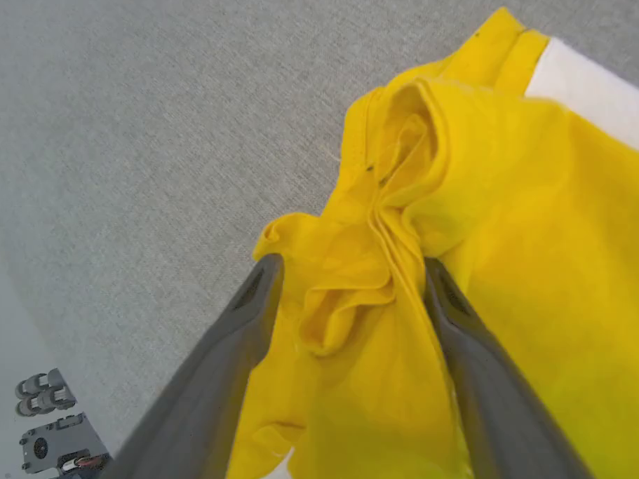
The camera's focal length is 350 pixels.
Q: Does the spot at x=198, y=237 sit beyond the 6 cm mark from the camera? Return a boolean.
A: True
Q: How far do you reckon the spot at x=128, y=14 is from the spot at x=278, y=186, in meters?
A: approx 0.142 m
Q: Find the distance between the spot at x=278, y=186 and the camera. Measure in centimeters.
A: 13.6 cm, roughly.
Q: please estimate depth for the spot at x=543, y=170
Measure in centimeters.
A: About 10.4 cm.
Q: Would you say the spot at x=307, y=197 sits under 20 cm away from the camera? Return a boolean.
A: True
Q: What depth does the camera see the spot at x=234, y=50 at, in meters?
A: Depth: 0.154 m.
